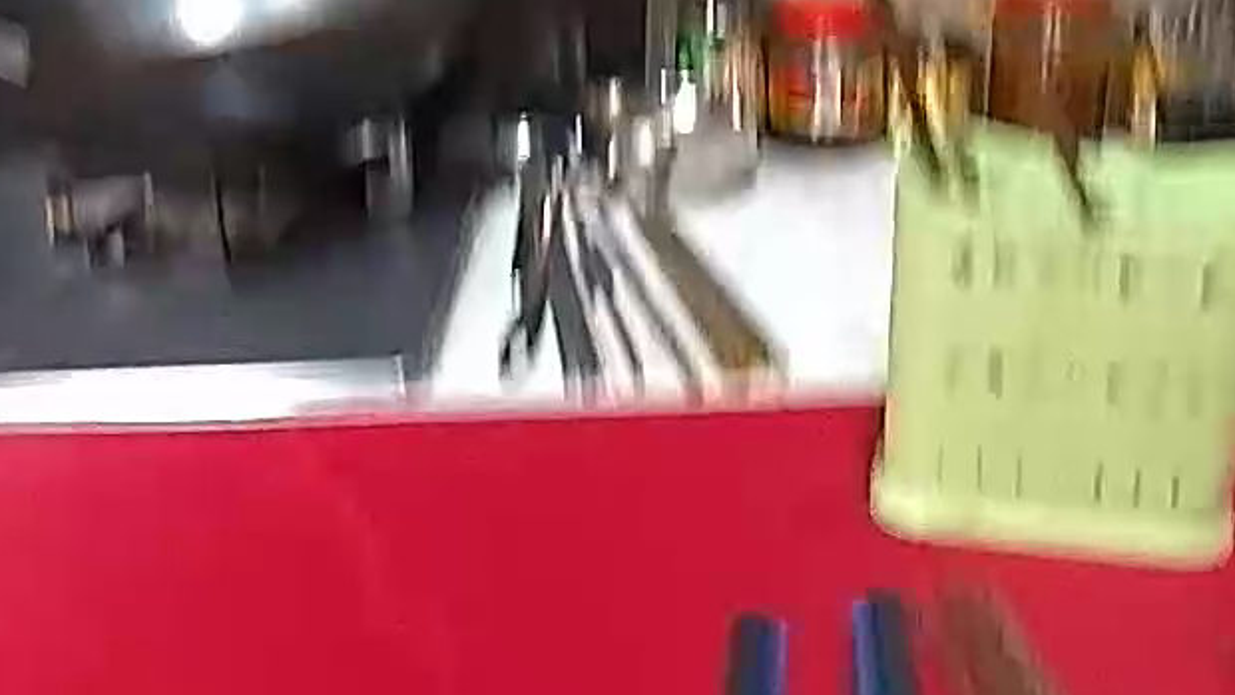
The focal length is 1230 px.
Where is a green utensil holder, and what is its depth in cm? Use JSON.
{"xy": [1076, 371], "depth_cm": 42.1}
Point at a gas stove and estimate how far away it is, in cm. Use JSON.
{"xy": [2, 263], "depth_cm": 65.0}
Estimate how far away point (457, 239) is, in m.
0.696
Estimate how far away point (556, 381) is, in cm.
55.8
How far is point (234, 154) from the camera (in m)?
0.604
